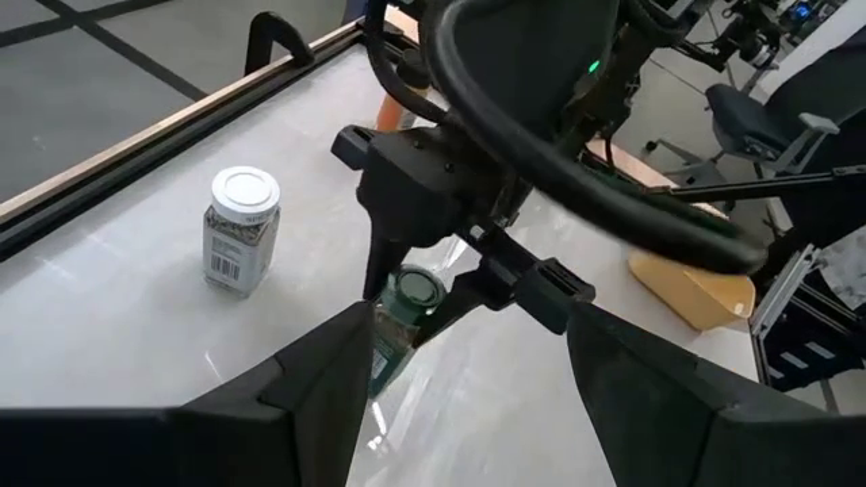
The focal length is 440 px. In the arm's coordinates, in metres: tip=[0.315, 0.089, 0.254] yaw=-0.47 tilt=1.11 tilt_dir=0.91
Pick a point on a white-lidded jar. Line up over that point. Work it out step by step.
White-lidded jar: pixel (242, 226)
Spot straight below the gripper: below the picture
Offset right in the picture ≈ -0.093 m
Offset up in the picture ≈ 0.154 m
Picture right, in the arm's axes = (cos(yaw), sin(yaw)) = (cos(-0.47), sin(-0.47)) = (0.892, -0.453)
Picture up, in the arm's axes = (-sin(yaw), cos(yaw)) = (0.453, 0.892)
Move = offset right · picture right + offset up · picture up = -0.093 · (0.892, -0.453) + 0.154 · (0.453, 0.892) = (-0.013, 0.179) m
Goal = tip + move = (0.315, 0.089) + (-0.013, 0.179) = (0.302, 0.268) m
Length of the move = √((-0.013)² + 0.179²) = 0.179 m
Lined up before the move (within 0.02 m)? 0.179 ≥ 0.02, so no
